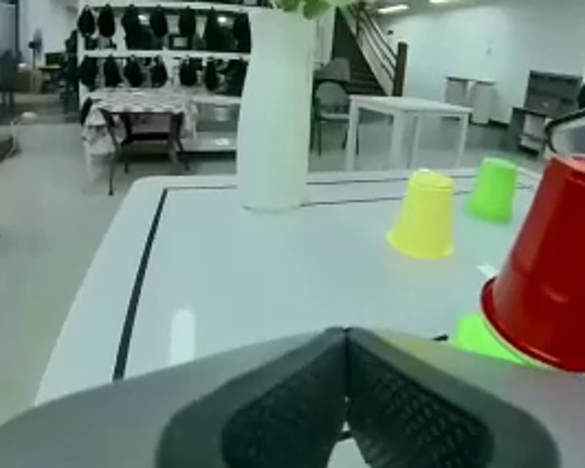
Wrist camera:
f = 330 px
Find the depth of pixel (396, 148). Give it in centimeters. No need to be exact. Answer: 211 centimeters
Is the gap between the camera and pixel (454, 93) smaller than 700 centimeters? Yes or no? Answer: Yes
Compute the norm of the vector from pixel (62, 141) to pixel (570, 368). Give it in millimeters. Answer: 4416 millimeters
